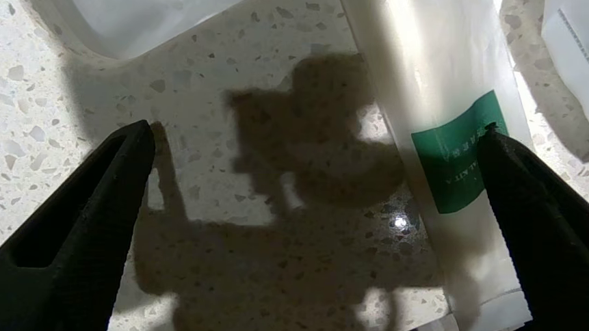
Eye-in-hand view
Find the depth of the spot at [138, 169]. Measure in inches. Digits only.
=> 5.0
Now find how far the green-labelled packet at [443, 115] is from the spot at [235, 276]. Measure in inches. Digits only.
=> 3.4
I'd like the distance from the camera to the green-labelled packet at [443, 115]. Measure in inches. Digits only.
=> 4.9
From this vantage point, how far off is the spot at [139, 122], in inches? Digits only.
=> 4.8
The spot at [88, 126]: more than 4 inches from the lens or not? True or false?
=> True.
